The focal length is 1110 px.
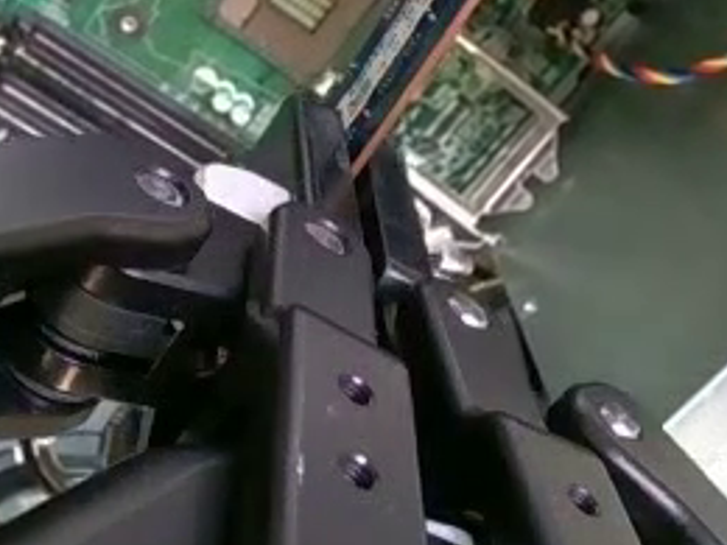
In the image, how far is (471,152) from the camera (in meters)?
0.37

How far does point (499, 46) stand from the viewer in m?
0.35

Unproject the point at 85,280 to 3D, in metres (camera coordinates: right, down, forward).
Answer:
(-0.025, 0.001, 0.099)

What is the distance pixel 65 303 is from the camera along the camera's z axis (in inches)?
3.91

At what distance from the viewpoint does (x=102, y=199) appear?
0.329 feet

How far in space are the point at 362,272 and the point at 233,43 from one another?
0.24 metres

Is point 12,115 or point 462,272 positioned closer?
point 12,115

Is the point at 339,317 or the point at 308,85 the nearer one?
the point at 339,317

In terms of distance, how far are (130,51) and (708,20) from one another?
17.6 centimetres

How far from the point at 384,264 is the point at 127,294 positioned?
0.118 feet

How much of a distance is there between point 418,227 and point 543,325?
7.36 inches

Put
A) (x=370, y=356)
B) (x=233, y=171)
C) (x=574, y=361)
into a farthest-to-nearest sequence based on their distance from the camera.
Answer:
(x=574, y=361)
(x=233, y=171)
(x=370, y=356)

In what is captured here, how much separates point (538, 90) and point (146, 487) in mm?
281

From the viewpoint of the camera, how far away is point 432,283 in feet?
0.42

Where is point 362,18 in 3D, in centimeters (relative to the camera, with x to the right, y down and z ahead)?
(-0.1, -8.0, 34.5)

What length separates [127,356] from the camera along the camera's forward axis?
0.346 feet

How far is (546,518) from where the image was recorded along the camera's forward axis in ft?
0.29

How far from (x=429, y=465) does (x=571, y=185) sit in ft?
0.81

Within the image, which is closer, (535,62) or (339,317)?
(339,317)

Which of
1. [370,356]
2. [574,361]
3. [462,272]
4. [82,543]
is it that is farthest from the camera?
[462,272]

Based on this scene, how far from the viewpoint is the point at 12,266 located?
0.09 m

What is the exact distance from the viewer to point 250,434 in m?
0.09

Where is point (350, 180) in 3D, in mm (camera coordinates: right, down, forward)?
(-2, -12, 138)
